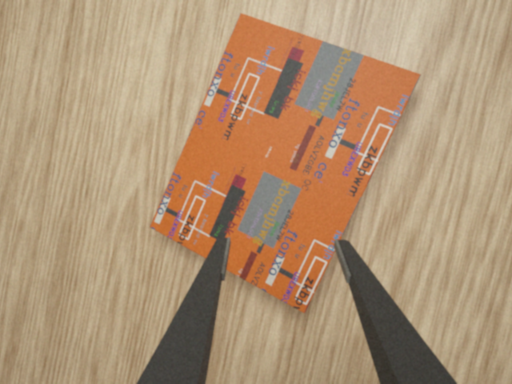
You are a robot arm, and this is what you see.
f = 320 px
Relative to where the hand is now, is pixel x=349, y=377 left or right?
right

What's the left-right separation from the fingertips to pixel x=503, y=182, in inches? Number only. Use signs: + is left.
-7.4

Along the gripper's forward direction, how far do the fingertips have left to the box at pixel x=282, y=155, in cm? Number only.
14.4

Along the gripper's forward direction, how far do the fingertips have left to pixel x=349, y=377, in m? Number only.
0.071

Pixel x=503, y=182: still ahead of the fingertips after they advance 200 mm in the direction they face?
no

